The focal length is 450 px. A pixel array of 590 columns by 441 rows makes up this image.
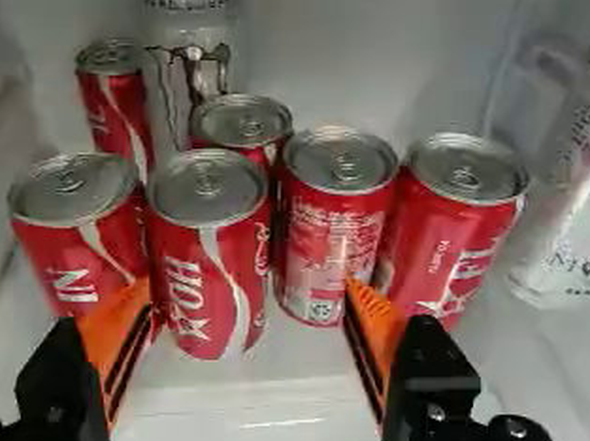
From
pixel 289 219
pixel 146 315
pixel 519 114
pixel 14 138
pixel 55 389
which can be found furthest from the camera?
pixel 519 114

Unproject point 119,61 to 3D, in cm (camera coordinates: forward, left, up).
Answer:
(28.4, 11.6, 10.6)

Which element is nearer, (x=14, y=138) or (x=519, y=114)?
(x=14, y=138)

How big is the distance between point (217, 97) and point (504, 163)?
0.155m

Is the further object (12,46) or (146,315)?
(12,46)

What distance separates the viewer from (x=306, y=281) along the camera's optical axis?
24.0cm

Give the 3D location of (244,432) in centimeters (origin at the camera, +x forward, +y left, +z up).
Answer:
(40.6, 4.7, -19.1)

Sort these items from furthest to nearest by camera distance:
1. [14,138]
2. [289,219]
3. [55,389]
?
[14,138], [289,219], [55,389]

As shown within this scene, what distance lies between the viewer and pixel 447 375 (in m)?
0.133

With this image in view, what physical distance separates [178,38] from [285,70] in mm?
124

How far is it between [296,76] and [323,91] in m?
0.026

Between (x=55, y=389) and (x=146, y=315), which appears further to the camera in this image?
(x=146, y=315)

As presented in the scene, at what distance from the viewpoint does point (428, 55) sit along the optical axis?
36.5 centimetres

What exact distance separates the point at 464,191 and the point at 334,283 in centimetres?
7.7

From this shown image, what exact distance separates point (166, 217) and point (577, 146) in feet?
0.648

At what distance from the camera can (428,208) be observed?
213 mm

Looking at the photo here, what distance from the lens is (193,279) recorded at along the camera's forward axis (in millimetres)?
197

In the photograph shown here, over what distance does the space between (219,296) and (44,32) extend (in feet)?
0.793

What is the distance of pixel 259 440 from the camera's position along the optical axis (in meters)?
0.405

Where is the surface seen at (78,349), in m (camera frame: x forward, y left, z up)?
(0.133, 0.068, -0.040)

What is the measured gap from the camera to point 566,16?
1.084 feet

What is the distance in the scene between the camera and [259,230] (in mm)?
196

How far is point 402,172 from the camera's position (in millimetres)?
224
